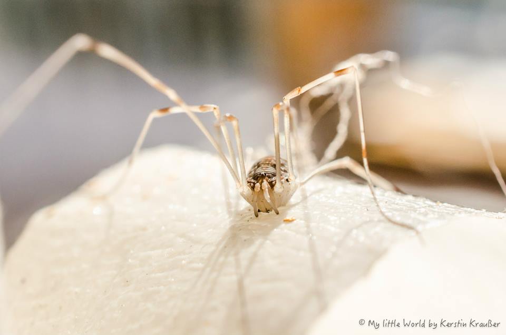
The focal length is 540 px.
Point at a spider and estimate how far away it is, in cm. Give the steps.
Pixel: (269, 169)
Edges: (16, 90), (363, 141)
Span in the image = sqrt((363 - 16)^2 + (141 - 90)^2) = 351 px
True span: about 2.9 cm
Distance from the camera = focal length * true span / span in the image = 540 * 2.9 / 351 = 4.5 cm
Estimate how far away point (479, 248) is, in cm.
3.8
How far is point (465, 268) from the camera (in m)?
0.04
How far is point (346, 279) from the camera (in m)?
0.03
